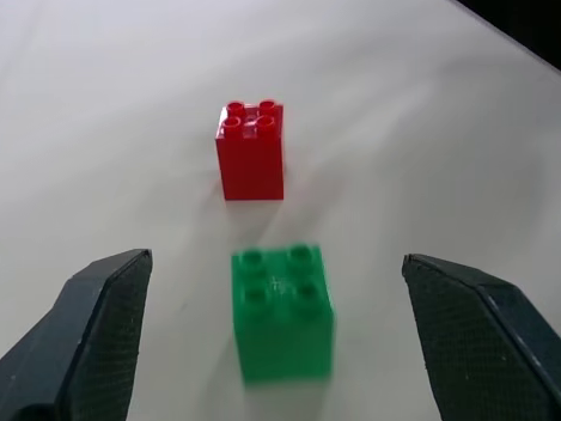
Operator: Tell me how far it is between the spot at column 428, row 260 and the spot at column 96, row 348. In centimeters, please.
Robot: 6.8 centimeters
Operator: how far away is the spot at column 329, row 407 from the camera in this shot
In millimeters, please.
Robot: 149 millimeters
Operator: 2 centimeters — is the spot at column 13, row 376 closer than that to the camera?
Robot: no
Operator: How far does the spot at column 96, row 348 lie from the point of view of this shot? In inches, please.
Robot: 2.5 inches
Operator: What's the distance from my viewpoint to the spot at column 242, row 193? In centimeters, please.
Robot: 24.2 centimeters
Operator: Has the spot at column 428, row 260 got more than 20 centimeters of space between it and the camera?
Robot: no
